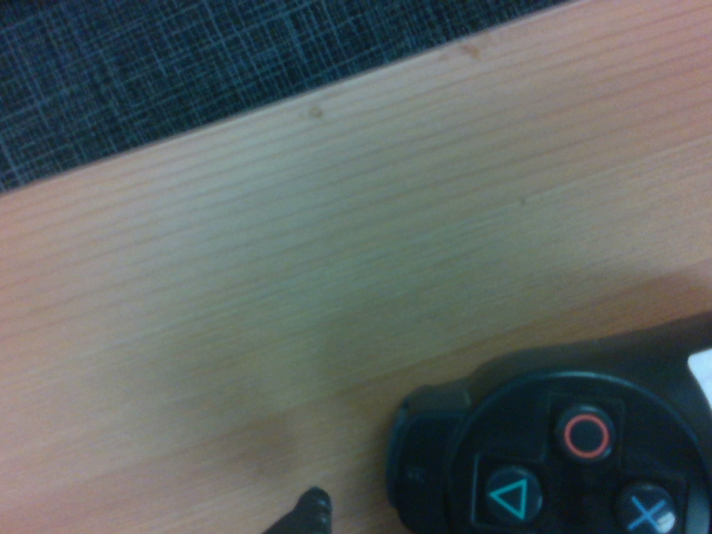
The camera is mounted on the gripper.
In camera coordinates, the gamepad at (557, 456) has a depth of 4 inches.
For the spot at (117, 408) versus the spot at (629, 471), closer to the camera is the spot at (629, 471).
The real-world distance between the gamepad at (557, 456) and the spot at (580, 112) is approximately 3 inches.
The camera sees the spot at (189, 268) at a depth of 6 inches.
Along the camera's viewing axis, the spot at (498, 106) is 6 inches out.
A string stretched from the spot at (189, 268) to the spot at (629, 471) would measure 4 inches.
The z-distance from the camera to the spot at (472, 352) is 6 inches.
